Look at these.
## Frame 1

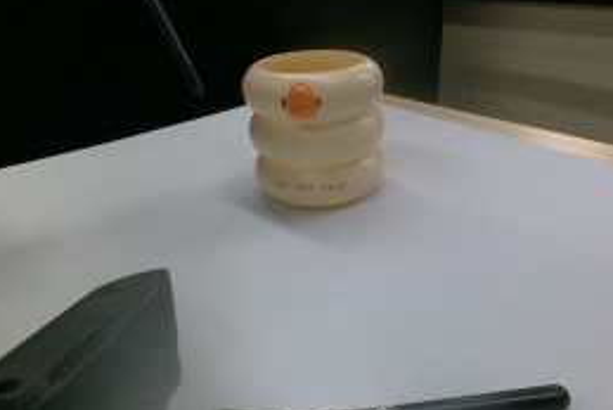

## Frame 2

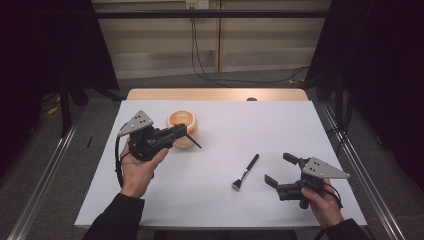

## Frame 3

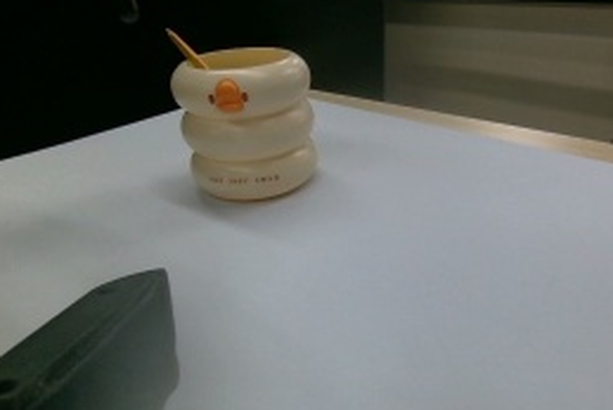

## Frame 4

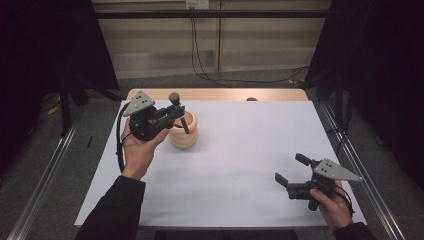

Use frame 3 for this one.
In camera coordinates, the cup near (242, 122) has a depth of 0.358 m.
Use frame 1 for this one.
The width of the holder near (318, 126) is 0.096 m.
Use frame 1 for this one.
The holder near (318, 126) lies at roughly 0.348 m from the camera.
